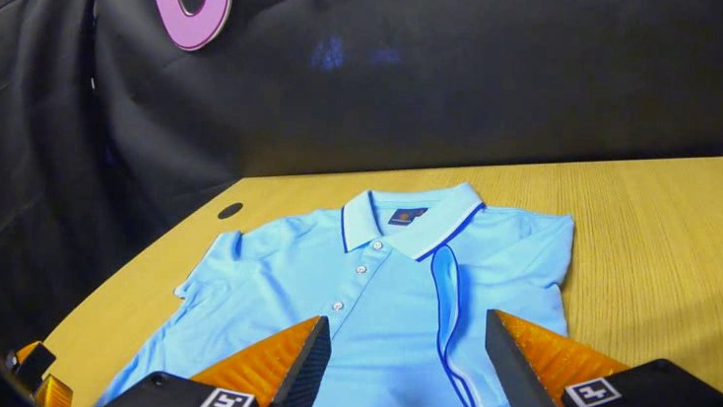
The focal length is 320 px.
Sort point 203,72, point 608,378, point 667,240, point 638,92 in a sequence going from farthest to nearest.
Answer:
point 203,72, point 638,92, point 667,240, point 608,378

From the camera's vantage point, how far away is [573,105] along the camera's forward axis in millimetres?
294

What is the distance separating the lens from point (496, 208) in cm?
32.1

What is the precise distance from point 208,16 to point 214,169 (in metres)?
0.39

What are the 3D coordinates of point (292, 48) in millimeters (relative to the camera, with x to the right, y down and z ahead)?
(-108, -248, 398)

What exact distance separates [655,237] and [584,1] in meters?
0.29

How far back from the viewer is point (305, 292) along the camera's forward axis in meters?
0.29

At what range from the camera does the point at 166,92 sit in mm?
560

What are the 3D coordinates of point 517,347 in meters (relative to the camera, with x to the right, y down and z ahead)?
(0.058, 0.065, 0.100)

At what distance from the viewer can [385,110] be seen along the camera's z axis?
1.361ft

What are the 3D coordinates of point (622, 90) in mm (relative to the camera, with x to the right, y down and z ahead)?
(296, -146, 248)

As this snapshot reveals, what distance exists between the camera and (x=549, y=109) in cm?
31.3

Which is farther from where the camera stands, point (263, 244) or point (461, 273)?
point (263, 244)

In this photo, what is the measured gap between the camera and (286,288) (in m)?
0.31

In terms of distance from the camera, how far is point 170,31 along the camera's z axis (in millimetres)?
445

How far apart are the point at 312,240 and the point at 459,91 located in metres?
0.27

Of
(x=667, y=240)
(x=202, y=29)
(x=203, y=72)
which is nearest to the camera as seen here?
(x=667, y=240)

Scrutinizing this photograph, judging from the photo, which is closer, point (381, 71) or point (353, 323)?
point (353, 323)

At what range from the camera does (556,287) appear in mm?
188

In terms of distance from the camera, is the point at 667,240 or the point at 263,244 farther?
the point at 263,244

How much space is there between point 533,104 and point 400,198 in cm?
21.4

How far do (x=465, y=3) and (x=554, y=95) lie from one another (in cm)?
16.1

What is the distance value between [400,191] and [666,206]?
1.112 ft
